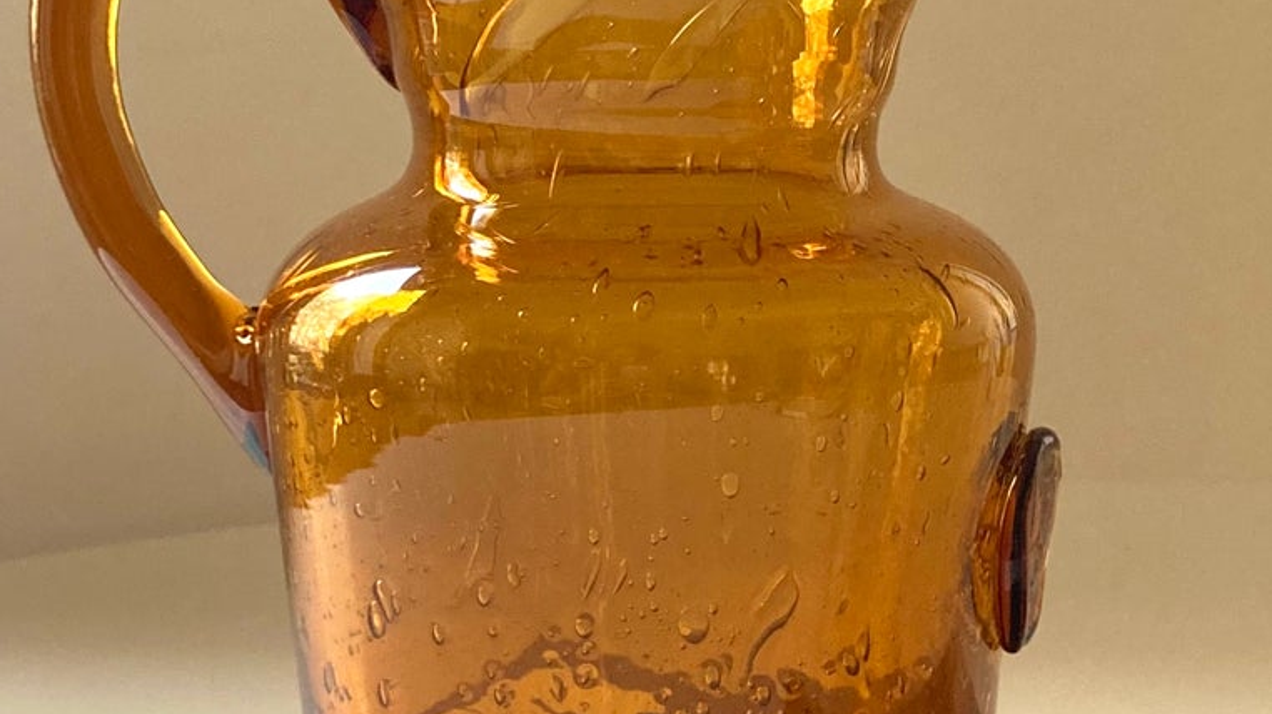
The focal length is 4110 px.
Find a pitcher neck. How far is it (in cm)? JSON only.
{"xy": [633, 159], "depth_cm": 57.8}
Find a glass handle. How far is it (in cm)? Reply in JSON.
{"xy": [94, 65], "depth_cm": 62.1}
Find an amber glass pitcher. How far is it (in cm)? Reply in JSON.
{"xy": [615, 431], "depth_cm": 55.6}
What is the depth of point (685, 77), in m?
0.58
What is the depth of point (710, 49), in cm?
57.6
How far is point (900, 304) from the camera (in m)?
0.57
